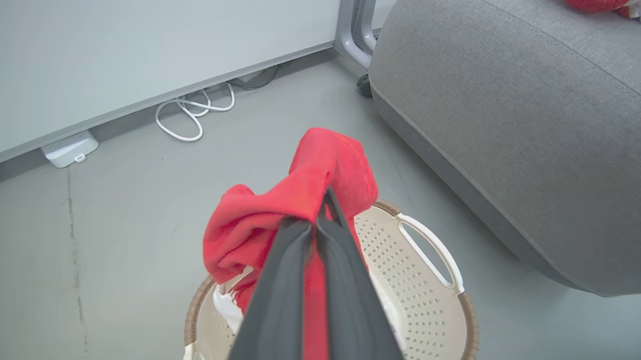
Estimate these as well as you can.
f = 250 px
Is the distance from the camera to the spot at (156, 306) smaller than the distance from the camera to the spot at (384, 81)? True or false?
true
Checking: how far is the spot at (473, 78) from my camera right now?
about 0.344 m
Which one's nearer, the spot at (260, 88) or the spot at (537, 161)?
the spot at (537, 161)
Is the spot at (329, 100) more remote from the camera than the spot at (508, 156)? True or false?
true
Distance from the spot at (260, 88) to the spot at (508, 156)?
about 0.594 m
Distance of the spot at (473, 78) relative to the spot at (537, 161)?
about 0.141 m
Roughly how far is the spot at (384, 81) from the spot at (156, 306) in the actual scene?
about 0.577 m
